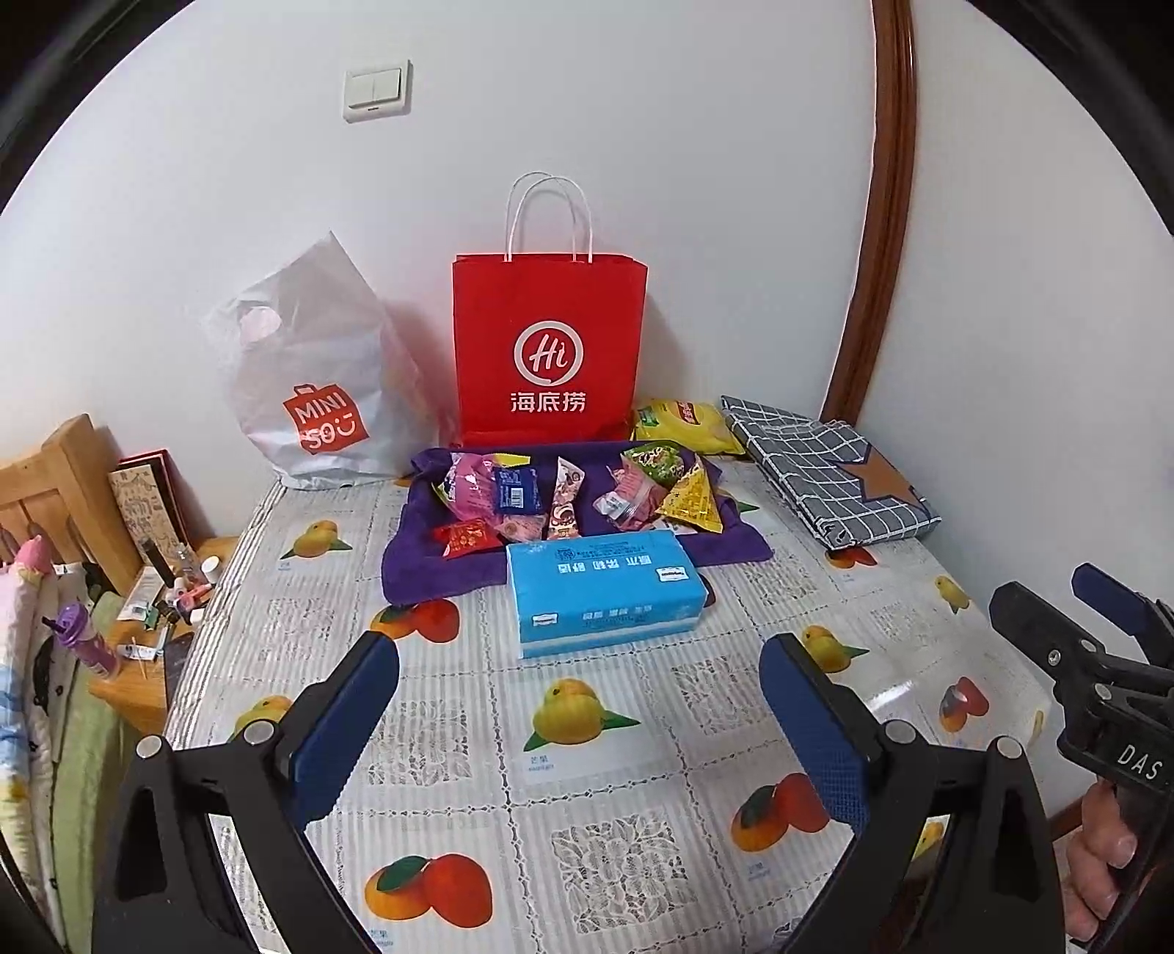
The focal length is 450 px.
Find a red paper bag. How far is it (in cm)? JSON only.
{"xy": [544, 329], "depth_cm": 50.6}
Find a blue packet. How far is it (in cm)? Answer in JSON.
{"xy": [515, 481], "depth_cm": 47.0}
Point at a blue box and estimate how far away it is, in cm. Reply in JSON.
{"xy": [617, 588], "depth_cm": 35.0}
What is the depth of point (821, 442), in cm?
69.2
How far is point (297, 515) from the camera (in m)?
0.48
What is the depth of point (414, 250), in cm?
49.6
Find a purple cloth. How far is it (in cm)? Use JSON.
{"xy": [417, 574], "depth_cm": 38.6}
